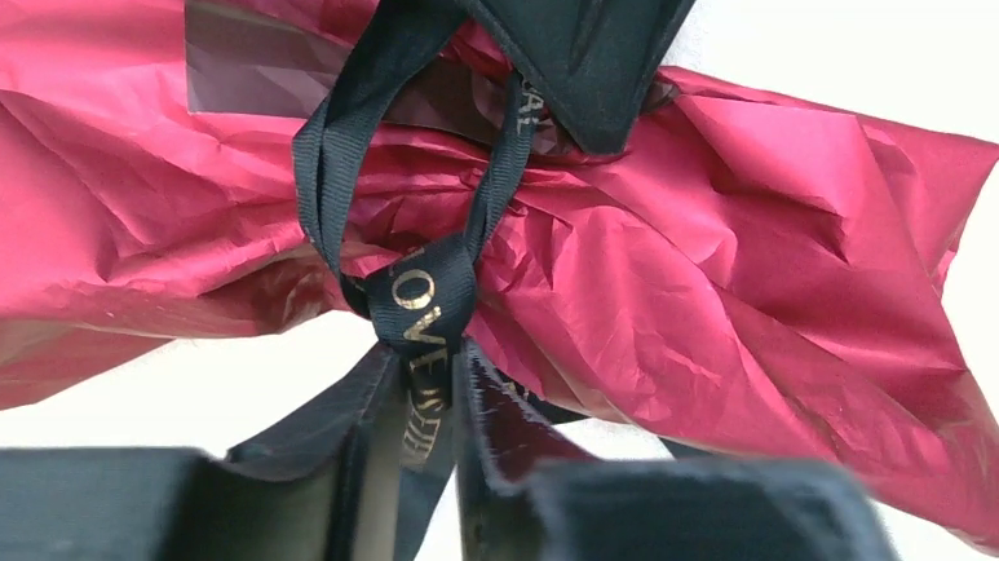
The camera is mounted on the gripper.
Is the target, the wrapping paper near <73, 167>, left or right of where the fingers are?
left
How far in front of the tool tip does the wrapping paper near <73, 167> sit along the gripper's axis, ignoring sideways offset, in cm?
2.3 centimeters
